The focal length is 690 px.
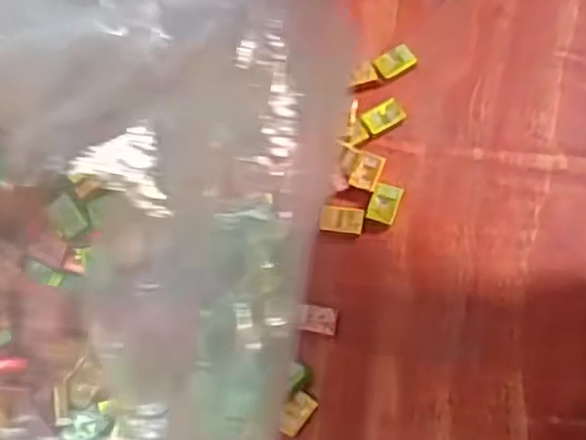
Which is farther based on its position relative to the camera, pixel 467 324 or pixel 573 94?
pixel 573 94

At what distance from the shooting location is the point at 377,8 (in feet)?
1.64

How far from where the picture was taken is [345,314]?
0.42 meters

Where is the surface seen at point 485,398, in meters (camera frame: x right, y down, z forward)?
(0.113, 0.106, 0.412)

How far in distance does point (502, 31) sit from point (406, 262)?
181 millimetres

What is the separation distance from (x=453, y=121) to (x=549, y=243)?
0.10m

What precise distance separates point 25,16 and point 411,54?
0.27 metres

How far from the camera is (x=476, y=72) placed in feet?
1.61

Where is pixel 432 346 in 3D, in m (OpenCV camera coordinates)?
(0.083, 0.077, 0.421)

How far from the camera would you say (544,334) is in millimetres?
425

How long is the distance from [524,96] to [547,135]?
0.03m

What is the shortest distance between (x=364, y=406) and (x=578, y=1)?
1.029ft

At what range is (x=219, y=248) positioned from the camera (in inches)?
16.18

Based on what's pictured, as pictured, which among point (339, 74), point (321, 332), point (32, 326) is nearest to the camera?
point (32, 326)

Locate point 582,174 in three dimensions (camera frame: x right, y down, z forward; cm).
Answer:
(18.4, -2.7, 46.8)

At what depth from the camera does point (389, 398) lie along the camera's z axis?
40.9 centimetres

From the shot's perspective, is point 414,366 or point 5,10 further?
point 414,366

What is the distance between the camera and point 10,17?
0.982 ft

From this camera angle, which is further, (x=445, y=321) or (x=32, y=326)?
(x=445, y=321)

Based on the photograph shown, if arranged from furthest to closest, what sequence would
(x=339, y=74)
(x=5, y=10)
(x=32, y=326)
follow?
(x=339, y=74) > (x=32, y=326) > (x=5, y=10)

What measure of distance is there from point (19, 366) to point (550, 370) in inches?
12.17

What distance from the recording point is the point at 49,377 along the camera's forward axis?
0.37 m

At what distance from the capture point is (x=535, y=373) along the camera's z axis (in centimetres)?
41.7
